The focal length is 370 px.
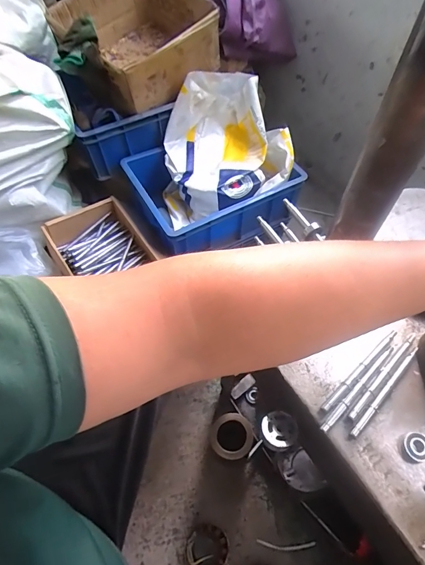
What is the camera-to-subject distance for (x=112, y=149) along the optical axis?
0.92 metres

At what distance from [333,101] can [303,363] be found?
37.69 inches

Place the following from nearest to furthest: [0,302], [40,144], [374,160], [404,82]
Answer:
[0,302] → [404,82] → [374,160] → [40,144]

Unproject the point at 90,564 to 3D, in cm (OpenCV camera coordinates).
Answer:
(-10.6, 24.8, 32.7)

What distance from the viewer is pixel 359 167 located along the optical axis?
1.381 feet

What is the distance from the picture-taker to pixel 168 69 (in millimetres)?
844

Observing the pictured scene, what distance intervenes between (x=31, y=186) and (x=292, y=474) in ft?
2.88

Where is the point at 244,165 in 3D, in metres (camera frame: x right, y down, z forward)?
(0.087, -0.308, 0.969)

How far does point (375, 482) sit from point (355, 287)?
0.985 feet

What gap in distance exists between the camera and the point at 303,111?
1.30 m

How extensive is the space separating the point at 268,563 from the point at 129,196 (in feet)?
3.32

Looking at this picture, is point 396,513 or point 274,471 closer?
point 396,513

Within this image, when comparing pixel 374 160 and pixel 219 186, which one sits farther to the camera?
pixel 219 186

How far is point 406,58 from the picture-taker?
325 millimetres

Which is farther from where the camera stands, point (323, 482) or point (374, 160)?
point (323, 482)

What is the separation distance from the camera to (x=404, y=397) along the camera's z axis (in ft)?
1.56

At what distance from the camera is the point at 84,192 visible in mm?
1153

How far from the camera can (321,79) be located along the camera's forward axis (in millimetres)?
1164

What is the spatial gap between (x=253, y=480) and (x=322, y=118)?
3.554 ft

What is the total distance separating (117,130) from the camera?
89.3 cm

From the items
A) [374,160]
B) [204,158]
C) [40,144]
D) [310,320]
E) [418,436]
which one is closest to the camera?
[310,320]

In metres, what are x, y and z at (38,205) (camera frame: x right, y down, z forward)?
(-0.410, -0.182, 0.904)

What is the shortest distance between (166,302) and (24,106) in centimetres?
74.6
